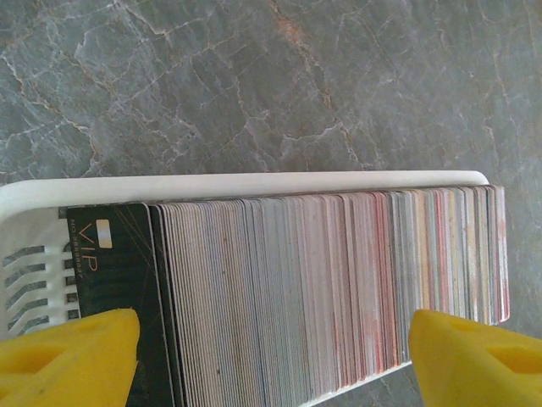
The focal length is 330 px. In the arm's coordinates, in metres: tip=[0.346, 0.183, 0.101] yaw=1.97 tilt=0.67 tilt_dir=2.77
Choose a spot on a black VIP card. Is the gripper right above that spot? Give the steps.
Black VIP card: pixel (112, 243)
Going straight down, the gripper lands at: (237, 300)
Offset right in the picture ≈ -0.040 m
Offset up in the picture ≈ 0.022 m
Picture right, in the arm's axes = (cos(yaw), sin(yaw)) = (cos(1.97), sin(1.97)) = (-0.389, 0.921)
Picture up, in the arm's axes = (-sin(yaw), cos(yaw)) = (-0.921, -0.389)
Move = offset right × picture right + offset up × picture up = -0.040 × (-0.389, 0.921) + 0.022 × (-0.921, -0.389) = (-0.005, -0.045) m
Target = tip + move = (0.346, 0.183) + (-0.005, -0.045) = (0.341, 0.138) m
Length of the move = √((-0.005)² + (-0.045)²) = 0.045 m
Lined up (within 0.02 m)? 0.045 ≥ 0.02, so no
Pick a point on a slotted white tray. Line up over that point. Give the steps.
Slotted white tray: pixel (38, 297)
Going straight down, the gripper lands at: (237, 300)
Offset right in the picture ≈ -0.063 m
Offset up in the picture ≈ 0.003 m
Picture right, in the arm's axes = (cos(yaw), sin(yaw)) = (cos(1.97), sin(1.97)) = (-0.389, 0.921)
Picture up, in the arm's axes = (-sin(yaw), cos(yaw)) = (-0.921, -0.389)
Move = offset right × picture right + offset up × picture up = -0.063 × (-0.389, 0.921) + 0.003 × (-0.921, -0.389) = (0.022, -0.059) m
Target = tip + move = (0.346, 0.183) + (0.022, -0.059) = (0.368, 0.124) m
Length of the move = √(0.022² + (-0.059)²) = 0.063 m
Lined up before moving (within 0.02 m)? 0.063 ≥ 0.02, so no
